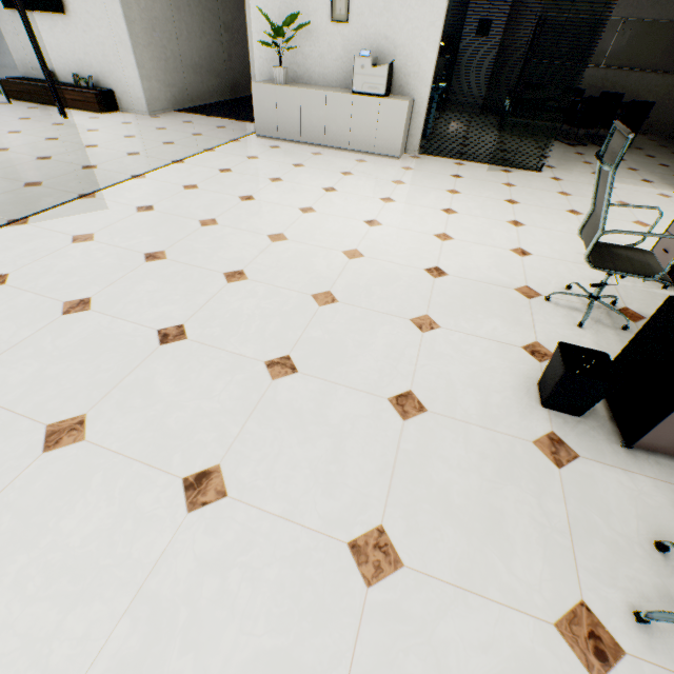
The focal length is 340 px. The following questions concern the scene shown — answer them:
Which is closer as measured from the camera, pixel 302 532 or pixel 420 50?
pixel 302 532

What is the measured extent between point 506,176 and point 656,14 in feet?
24.3

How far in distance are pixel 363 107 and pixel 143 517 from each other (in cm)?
591

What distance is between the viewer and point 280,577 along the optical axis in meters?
1.22

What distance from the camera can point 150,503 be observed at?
1.37 m

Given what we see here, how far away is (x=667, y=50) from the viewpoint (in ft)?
26.6

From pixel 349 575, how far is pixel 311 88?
20.9 ft

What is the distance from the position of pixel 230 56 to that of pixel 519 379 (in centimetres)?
1057

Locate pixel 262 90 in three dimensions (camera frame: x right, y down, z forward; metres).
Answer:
(-1.22, -4.05, 5.53)

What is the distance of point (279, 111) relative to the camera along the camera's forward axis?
564 cm

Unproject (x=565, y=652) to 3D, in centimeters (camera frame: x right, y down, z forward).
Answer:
(75, 104, 112)

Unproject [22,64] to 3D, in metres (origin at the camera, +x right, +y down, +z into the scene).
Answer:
(-6.53, -5.66, 7.00)

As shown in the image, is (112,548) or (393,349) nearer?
(112,548)

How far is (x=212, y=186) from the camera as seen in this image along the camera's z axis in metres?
4.09

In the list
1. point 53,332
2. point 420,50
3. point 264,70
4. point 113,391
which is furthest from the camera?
point 264,70

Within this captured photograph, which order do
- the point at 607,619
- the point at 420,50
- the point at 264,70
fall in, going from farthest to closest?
1. the point at 264,70
2. the point at 420,50
3. the point at 607,619

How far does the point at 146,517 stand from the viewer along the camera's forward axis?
1.33 metres

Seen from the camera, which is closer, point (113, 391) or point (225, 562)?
point (225, 562)

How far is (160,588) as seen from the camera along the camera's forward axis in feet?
3.84

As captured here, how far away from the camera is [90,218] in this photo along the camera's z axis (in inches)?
128

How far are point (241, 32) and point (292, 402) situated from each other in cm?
1100

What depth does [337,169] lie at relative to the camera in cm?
496

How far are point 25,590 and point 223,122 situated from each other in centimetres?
778
